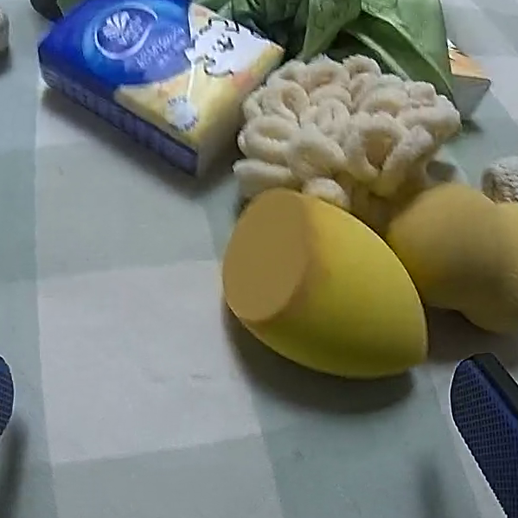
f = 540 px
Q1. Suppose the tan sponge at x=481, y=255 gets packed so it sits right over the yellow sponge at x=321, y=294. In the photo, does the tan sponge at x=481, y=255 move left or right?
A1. left

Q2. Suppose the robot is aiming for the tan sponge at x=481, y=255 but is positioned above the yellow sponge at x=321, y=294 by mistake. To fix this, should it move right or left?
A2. right

